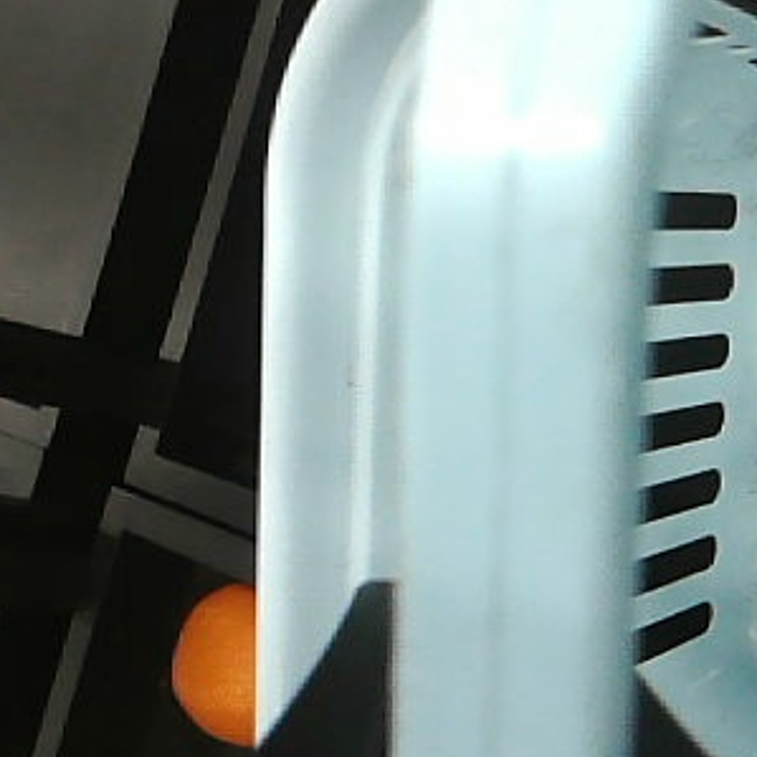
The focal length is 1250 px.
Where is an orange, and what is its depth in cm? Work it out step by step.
Position in the image: (211, 669)
Endpoints: (213, 593), (213, 735)
Span in pixels = 735 − 593 = 142 px
Real span ≈ 7.9 cm
Depth = focal length × real span / span in pixels = 1250 × 7.9 / 142 = 69.5 cm
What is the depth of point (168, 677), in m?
0.853
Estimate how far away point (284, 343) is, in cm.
21.4
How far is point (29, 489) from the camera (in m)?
0.882
